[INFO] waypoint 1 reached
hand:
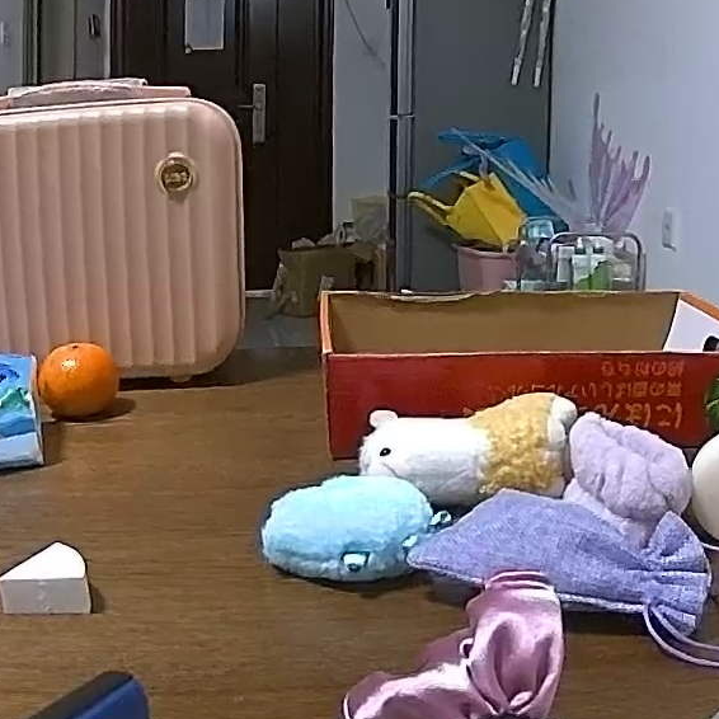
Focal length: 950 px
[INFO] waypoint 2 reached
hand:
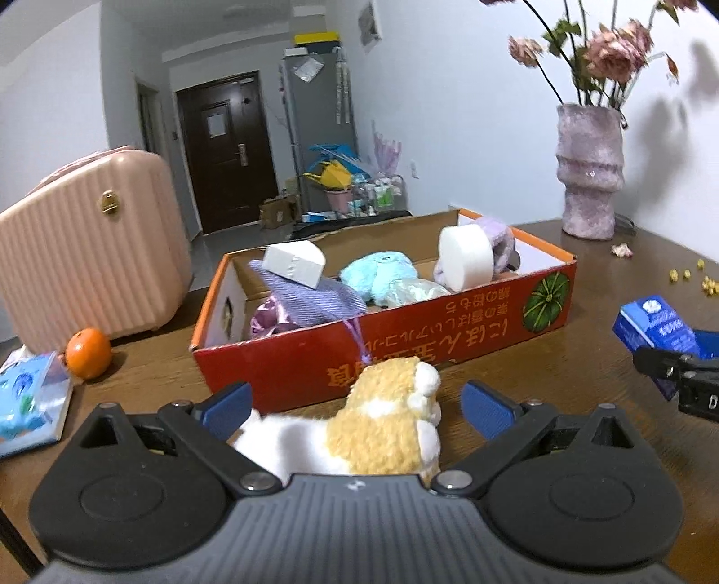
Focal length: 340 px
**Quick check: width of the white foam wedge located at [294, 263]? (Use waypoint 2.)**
I'd estimate 45 mm.

